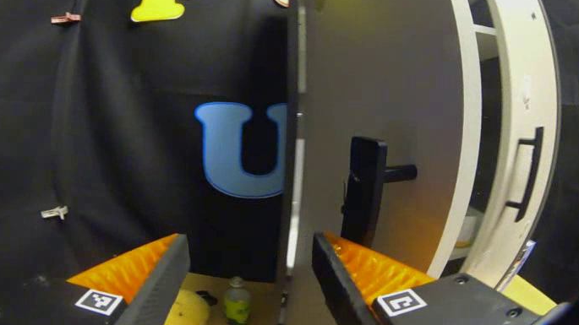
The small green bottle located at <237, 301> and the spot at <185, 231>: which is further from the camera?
The spot at <185, 231>

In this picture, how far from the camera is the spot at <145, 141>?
74.6 cm

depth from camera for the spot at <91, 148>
70.0 cm

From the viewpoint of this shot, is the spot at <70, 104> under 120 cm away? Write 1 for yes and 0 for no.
1

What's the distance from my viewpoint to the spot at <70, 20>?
55.6 cm

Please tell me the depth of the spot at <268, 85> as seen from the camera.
77.2 cm

